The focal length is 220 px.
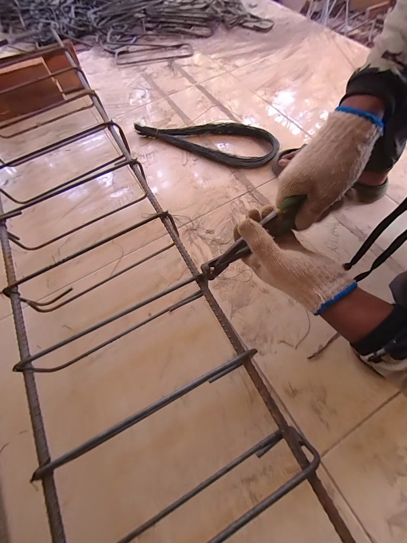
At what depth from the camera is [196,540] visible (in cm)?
32.9

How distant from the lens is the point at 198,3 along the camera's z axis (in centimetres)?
100.7

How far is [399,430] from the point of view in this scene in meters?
0.355

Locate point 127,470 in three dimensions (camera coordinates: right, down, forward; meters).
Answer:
(-0.117, 0.304, 0.341)

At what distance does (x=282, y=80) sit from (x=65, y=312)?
0.995 m

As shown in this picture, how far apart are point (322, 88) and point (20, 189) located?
3.281 ft

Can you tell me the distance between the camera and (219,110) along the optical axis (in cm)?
71.2

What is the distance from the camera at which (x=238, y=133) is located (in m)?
0.661

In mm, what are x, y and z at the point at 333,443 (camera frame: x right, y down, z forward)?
(208, 275, 356)

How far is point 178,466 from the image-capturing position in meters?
0.353

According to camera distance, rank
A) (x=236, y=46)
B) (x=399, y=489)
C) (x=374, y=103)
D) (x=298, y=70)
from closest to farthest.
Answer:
1. (x=374, y=103)
2. (x=399, y=489)
3. (x=298, y=70)
4. (x=236, y=46)

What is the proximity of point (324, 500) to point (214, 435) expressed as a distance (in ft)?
0.595

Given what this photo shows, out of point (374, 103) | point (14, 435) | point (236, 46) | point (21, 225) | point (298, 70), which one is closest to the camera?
point (374, 103)

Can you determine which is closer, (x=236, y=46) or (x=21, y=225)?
(x=21, y=225)

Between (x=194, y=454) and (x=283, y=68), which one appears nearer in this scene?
(x=194, y=454)

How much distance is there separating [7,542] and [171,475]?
0.258 meters

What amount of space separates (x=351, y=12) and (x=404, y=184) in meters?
1.242

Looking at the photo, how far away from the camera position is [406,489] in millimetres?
324

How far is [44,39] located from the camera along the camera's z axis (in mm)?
904

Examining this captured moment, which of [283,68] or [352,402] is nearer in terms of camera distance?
[352,402]

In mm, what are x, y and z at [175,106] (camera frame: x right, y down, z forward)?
(-93, -551, 744)

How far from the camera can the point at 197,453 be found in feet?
1.173

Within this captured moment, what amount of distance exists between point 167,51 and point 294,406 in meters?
1.253
